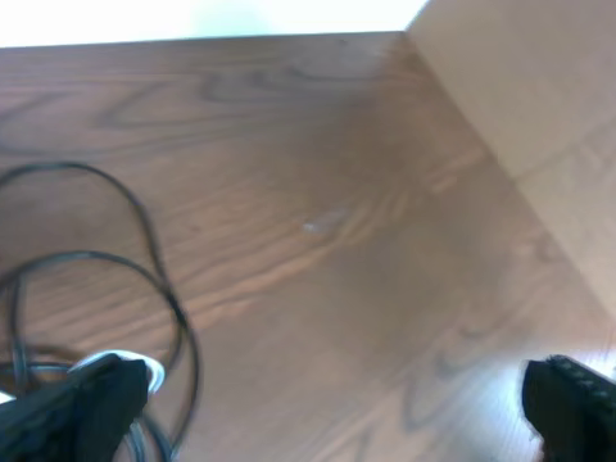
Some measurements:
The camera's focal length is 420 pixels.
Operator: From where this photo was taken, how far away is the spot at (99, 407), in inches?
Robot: Approximately 3.0 in.
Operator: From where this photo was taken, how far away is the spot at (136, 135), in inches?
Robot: Approximately 18.4 in.
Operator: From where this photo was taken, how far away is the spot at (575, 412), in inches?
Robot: Approximately 2.8 in.
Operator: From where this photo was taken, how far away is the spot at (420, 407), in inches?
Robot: Approximately 19.1 in.
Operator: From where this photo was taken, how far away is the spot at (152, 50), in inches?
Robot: Approximately 21.0 in.
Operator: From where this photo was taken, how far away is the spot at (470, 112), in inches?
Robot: Approximately 33.9 in.
